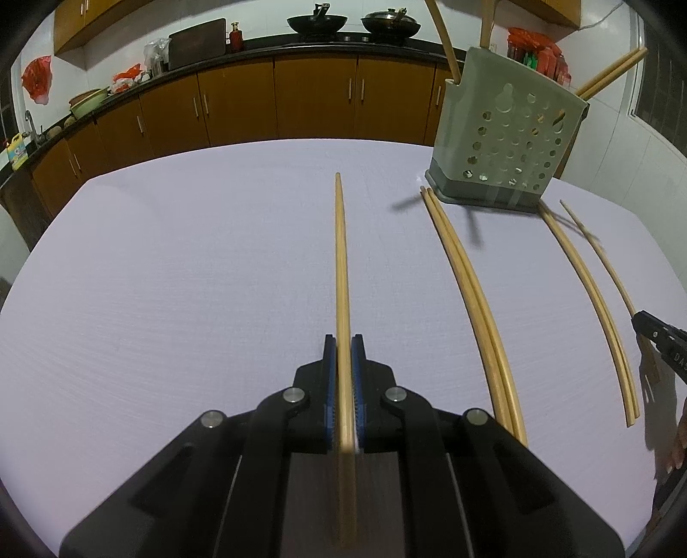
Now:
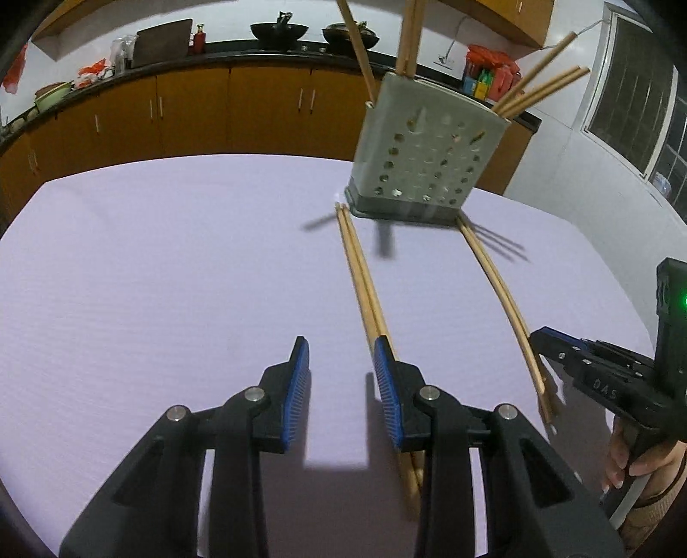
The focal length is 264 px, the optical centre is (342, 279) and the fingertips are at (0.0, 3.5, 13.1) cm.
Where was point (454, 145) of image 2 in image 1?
[538, 126]
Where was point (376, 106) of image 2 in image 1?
[460, 83]
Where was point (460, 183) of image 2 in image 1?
[543, 167]
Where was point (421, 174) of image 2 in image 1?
[508, 156]
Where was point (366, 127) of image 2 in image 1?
[446, 108]
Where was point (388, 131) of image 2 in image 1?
[477, 109]
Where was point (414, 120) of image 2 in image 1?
[501, 97]
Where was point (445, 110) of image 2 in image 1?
[530, 87]
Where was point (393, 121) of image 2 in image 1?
[481, 98]
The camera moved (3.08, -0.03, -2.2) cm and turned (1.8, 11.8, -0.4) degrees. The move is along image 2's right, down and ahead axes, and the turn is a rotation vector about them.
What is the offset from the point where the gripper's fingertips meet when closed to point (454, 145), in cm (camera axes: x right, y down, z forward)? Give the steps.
In image 1: (538, 126)
Lens distortion: too large to triangulate
Estimated depth ≈ 20.6 cm
Right of the camera ≈ 10.3 cm
Down from the camera ≈ -12.5 cm
Offset = (right, down, depth) − fingertips = (10.3, -12.5, 20.6) − (0.0, 3.5, 13.1) = (10.3, -16.0, 7.5) cm
Between the fingers? no
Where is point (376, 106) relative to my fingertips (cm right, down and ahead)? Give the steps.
In image 1: (460, 83)
Lens distortion: too large to triangulate
Estimated depth ≈ 18.9 cm
Right of the camera ≈ 2.9 cm
Down from the camera ≈ -14.8 cm
Offset = (right, down, depth) − fingertips = (2.9, -14.8, 18.9) − (0.0, 3.5, 13.1) = (2.9, -18.3, 5.8) cm
Between the fingers? no
